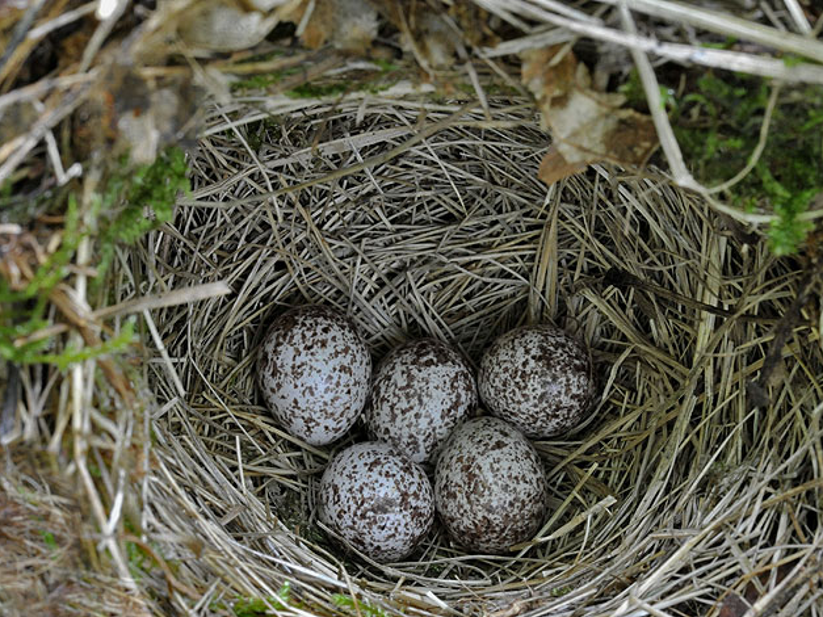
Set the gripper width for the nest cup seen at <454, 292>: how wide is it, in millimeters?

Around 56mm, I'd say.

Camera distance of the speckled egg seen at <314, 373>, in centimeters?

Close to 14.2cm.

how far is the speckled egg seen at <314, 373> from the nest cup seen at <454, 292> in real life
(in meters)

Around 0.023m.

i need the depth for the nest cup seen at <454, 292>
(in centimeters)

About 15.4cm from the camera.

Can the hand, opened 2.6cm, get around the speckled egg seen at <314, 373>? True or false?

True

